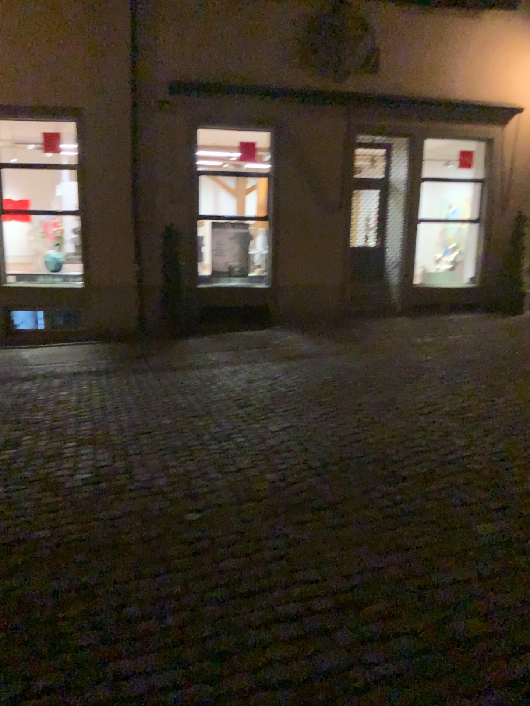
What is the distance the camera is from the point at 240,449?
4.73m

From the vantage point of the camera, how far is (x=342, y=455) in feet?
15.0

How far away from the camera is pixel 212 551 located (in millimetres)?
3102

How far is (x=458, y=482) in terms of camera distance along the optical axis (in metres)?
3.91

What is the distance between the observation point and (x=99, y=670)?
7.32ft

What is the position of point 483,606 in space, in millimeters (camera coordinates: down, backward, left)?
(1134, -2535, -949)

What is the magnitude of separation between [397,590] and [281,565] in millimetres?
578

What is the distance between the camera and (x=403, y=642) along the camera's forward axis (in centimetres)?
233

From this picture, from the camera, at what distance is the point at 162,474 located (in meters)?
4.25

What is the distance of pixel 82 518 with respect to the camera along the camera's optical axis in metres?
3.59

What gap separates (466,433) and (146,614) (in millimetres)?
3275

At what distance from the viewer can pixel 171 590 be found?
2766mm

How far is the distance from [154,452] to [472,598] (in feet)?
9.16

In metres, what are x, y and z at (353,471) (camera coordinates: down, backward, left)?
(0.91, -4.20, -0.64)

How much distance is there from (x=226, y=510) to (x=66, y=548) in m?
0.94

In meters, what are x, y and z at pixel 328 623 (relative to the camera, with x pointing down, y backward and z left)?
(1.17, -2.47, -0.27)

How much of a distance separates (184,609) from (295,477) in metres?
1.64
